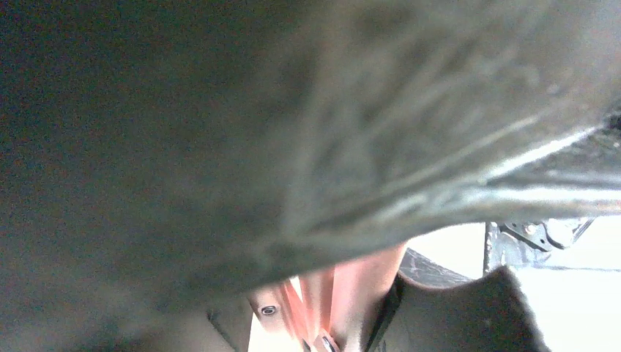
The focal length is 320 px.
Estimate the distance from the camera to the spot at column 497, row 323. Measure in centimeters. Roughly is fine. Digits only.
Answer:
4
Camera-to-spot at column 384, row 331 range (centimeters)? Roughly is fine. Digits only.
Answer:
8
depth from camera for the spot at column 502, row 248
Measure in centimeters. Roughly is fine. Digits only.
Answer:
36
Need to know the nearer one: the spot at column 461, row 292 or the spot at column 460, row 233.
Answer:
spot at column 461, row 292
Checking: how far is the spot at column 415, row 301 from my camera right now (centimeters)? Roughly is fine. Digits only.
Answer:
6
